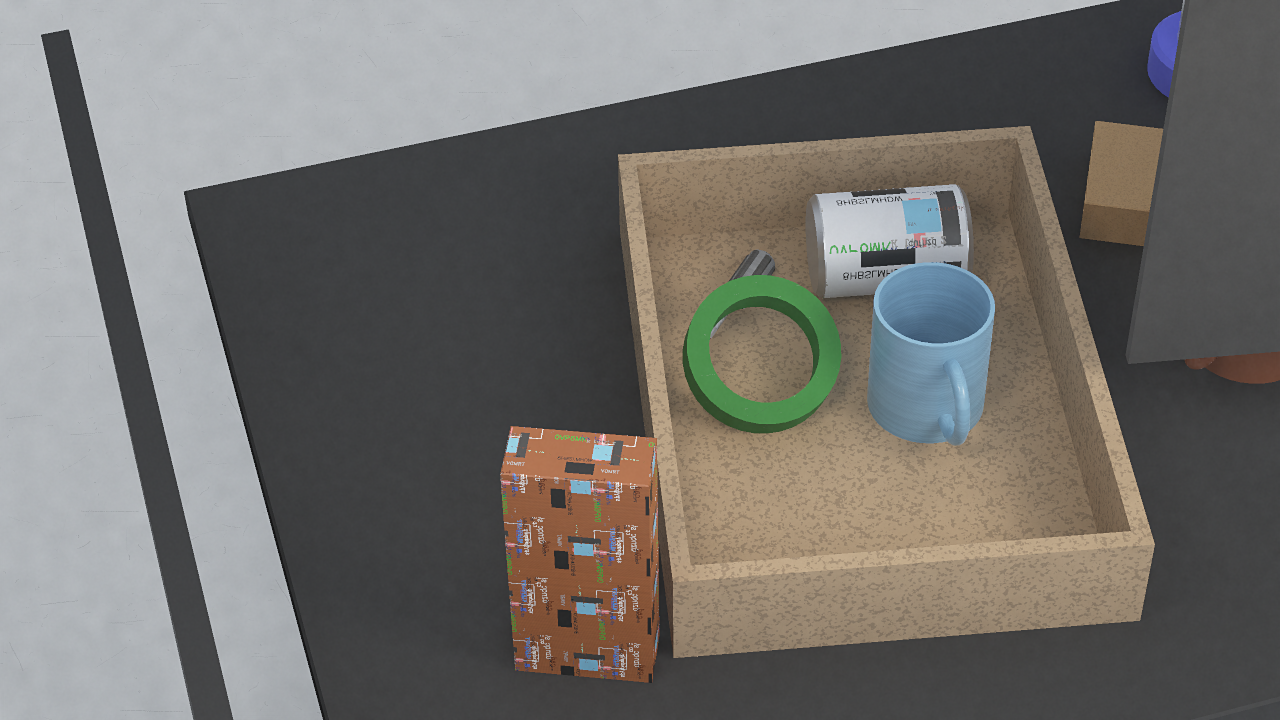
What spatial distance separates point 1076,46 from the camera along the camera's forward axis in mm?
2097

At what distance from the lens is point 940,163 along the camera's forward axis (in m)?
1.917

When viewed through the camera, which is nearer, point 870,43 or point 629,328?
point 629,328

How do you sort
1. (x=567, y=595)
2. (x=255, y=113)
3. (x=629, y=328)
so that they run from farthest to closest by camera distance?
(x=255, y=113), (x=629, y=328), (x=567, y=595)

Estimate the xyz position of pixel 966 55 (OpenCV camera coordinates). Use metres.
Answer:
(0.258, -0.241, 2.091)

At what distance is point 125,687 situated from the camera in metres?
2.804

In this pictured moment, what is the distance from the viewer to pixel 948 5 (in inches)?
141.77

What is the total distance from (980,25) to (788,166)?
1729 mm

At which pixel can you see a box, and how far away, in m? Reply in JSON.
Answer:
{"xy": [582, 552], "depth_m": 1.577}

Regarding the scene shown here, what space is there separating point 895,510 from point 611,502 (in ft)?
0.930

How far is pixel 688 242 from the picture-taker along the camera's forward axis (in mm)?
1939

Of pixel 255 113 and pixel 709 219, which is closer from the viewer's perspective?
pixel 709 219

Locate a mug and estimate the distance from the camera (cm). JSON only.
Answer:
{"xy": [924, 373], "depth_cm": 174.9}

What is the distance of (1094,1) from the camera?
141.84 inches

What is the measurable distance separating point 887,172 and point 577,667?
0.474 meters

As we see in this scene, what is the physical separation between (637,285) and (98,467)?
138.0cm

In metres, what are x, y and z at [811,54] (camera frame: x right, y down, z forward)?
(0.229, -0.408, 3.531)

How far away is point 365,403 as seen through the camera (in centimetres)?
183.4

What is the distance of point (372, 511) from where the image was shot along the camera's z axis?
1764 millimetres
